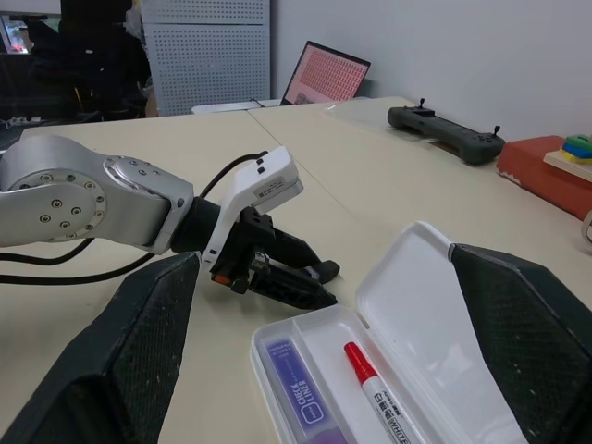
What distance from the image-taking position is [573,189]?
0.465 m

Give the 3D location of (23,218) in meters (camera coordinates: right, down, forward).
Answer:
(-0.159, -0.003, 0.215)

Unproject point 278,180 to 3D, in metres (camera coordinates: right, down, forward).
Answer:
(-0.008, -0.029, 0.254)

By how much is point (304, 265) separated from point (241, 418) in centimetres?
13.9

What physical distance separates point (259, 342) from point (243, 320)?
30 mm

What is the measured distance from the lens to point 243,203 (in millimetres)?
255

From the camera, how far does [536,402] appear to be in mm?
68

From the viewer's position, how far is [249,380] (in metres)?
0.257

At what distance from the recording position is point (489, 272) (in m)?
0.083

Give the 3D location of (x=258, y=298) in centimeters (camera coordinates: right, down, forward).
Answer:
(-2.8, 6.6, 32.1)

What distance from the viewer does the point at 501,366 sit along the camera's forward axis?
7.9 cm

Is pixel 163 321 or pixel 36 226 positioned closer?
pixel 163 321

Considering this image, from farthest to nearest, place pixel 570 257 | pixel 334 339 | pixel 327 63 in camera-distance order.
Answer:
pixel 327 63
pixel 570 257
pixel 334 339

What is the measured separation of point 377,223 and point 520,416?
0.363 metres

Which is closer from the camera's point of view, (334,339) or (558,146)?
(334,339)

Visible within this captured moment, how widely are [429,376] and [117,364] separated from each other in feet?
0.762

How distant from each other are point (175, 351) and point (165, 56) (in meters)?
1.539

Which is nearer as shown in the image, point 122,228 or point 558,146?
point 122,228

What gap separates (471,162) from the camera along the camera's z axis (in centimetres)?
59.0

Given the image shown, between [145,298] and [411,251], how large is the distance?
0.766 ft

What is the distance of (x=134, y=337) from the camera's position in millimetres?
62

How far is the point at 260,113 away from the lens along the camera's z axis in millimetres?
741

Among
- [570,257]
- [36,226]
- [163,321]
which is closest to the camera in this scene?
[163,321]
